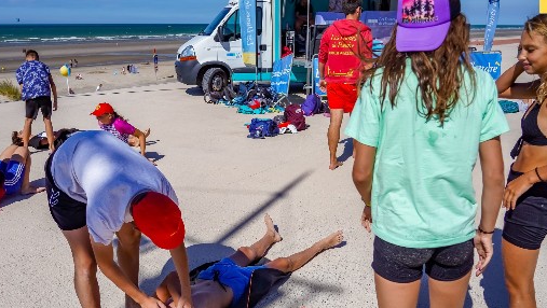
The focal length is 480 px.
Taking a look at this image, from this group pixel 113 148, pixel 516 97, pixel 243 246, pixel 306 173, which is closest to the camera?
pixel 113 148

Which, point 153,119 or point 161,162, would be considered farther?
point 153,119

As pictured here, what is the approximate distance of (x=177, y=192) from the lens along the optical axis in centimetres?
562

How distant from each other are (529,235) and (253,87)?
9.85 m

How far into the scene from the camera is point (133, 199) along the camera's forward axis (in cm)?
201

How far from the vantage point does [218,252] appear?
163 inches

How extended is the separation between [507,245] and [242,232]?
2.57m

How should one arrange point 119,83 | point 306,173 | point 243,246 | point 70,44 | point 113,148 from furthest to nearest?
point 70,44 > point 119,83 > point 306,173 > point 243,246 > point 113,148

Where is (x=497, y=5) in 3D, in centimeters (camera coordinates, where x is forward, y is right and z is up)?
(1152, 529, 350)

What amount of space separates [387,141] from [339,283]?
6.79ft

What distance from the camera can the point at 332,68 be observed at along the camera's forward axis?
6.10 metres

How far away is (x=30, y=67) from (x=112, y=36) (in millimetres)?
74253

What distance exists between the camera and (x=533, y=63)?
2.35 m

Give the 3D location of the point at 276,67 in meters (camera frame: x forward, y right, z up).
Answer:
(11.70, 0.07, 2.12)

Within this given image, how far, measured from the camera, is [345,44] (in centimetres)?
594

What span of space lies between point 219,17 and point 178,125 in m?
4.68

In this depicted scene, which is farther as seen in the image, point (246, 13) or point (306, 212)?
point (246, 13)

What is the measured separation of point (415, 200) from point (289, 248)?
7.98 ft

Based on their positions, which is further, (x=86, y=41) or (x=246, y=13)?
(x=86, y=41)

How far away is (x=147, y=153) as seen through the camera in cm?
718

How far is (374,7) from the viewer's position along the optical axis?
14847 millimetres

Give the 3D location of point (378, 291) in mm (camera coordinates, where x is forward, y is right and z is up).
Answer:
(2015, 432, -570)

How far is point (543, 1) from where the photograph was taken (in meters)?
6.96
